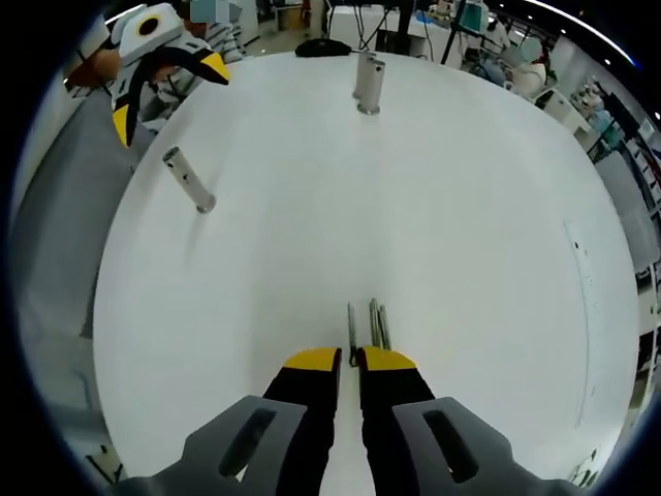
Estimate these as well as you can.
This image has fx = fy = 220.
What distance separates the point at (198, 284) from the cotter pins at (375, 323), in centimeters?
12.5 cm.

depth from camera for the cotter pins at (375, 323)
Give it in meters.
0.129 m.

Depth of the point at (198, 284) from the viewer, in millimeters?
132 mm.

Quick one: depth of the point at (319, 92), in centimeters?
22.9 cm.

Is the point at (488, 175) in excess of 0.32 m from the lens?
Nope.

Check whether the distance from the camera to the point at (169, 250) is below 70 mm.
Nope.

